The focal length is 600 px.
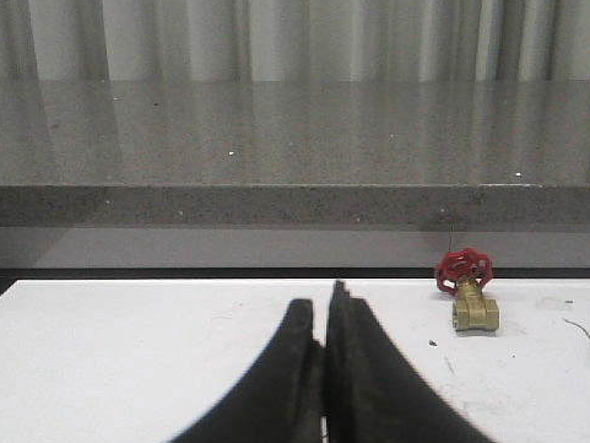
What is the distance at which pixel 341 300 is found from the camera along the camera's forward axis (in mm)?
116

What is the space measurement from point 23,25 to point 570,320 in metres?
1.09

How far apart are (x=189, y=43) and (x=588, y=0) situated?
739 millimetres

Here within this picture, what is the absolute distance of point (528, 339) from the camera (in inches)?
18.71

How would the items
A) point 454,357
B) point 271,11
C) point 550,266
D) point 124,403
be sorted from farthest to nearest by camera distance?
point 271,11 > point 550,266 > point 454,357 > point 124,403

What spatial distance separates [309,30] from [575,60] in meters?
0.51

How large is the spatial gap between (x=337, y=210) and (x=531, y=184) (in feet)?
0.59

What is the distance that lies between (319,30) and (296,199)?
68.2 centimetres

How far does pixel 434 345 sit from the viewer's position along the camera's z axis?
1.553 feet

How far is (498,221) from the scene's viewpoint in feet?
1.82

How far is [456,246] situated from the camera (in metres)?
0.57

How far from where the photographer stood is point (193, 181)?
0.58 m

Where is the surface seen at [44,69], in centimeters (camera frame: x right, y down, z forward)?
(-46.5, -28.4, 115.2)

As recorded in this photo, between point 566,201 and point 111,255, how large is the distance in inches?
17.14

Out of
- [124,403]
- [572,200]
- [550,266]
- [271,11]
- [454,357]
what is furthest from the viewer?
[271,11]

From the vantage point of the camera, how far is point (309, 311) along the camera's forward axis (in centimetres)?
11.9

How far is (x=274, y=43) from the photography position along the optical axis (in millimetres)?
1121

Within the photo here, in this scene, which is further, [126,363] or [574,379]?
[126,363]

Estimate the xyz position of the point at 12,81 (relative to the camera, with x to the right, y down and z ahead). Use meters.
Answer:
(-0.532, -0.265, 1.174)

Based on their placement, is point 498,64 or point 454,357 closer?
point 454,357

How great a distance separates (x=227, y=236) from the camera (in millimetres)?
586

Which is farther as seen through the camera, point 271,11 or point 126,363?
point 271,11

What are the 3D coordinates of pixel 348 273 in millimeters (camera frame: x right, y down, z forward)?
(53, 51, 592)
